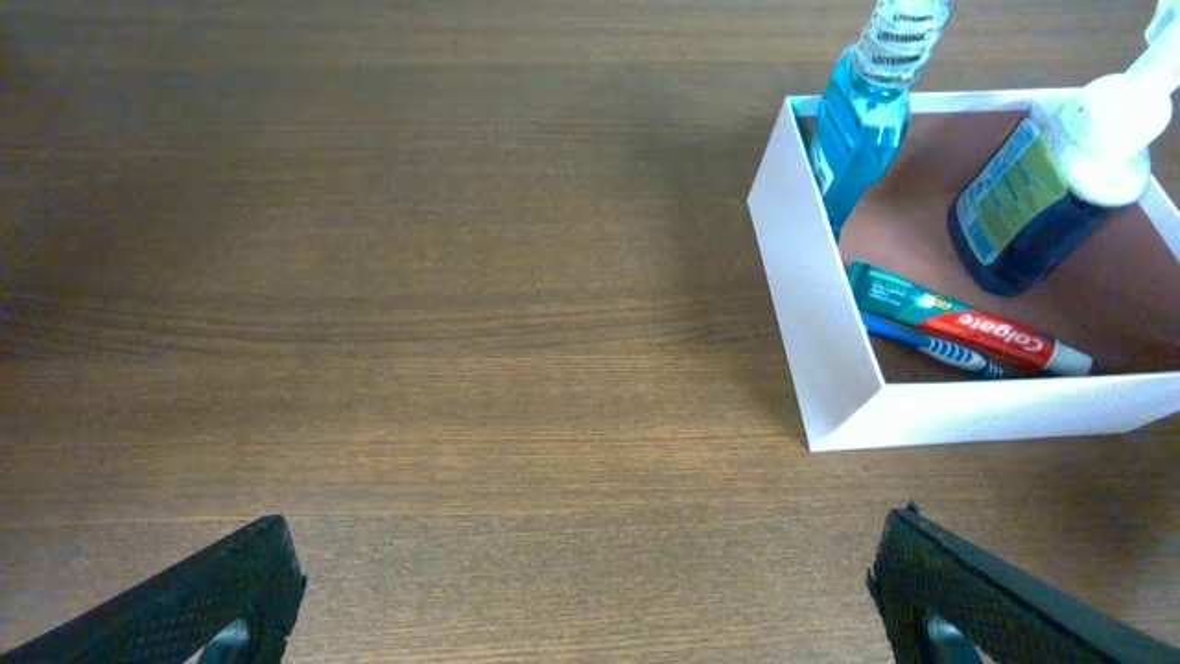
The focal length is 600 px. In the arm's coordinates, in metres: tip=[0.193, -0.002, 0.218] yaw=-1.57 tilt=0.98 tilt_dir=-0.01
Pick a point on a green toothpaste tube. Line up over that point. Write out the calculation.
Green toothpaste tube: at (891, 296)
Where the gripper would land: (579, 632)
Gap right in the image ≈ 0.197 m
Gap up in the image ≈ 0.194 m
Image right, in the arm's axes = (cos(yaw), sin(yaw)) = (cos(-1.57), sin(-1.57)) = (0.001, -1.000)
Image up, in the arm's axes = (-sin(yaw), cos(yaw)) = (1.000, 0.001)
Move = gap right · image right + gap up · image up = 0.197 · (0.001, -1.000) + 0.194 · (1.000, 0.001) = (0.194, -0.197) m
Goal = tip + move = (0.193, -0.002) + (0.194, -0.197) = (0.387, -0.199) m
Length of the move = √(0.194² + (-0.197)²) = 0.276 m
Lined up already (within 0.02 m)? 0.276 ≥ 0.02, so no
